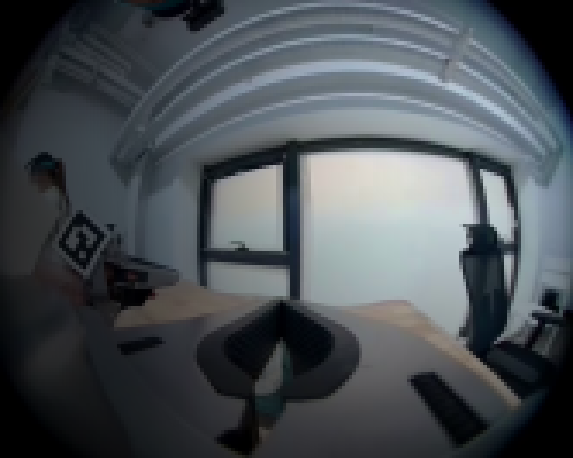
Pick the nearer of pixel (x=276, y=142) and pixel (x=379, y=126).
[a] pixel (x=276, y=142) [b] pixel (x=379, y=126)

[b]

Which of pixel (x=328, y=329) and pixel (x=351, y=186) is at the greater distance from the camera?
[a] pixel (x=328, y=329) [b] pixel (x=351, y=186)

[b]

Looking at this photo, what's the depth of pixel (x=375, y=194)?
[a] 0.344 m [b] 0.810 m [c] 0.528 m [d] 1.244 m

[b]

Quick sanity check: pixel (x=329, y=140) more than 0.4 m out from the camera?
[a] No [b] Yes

[b]

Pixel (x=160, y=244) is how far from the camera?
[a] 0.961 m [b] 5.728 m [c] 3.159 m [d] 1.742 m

[a]

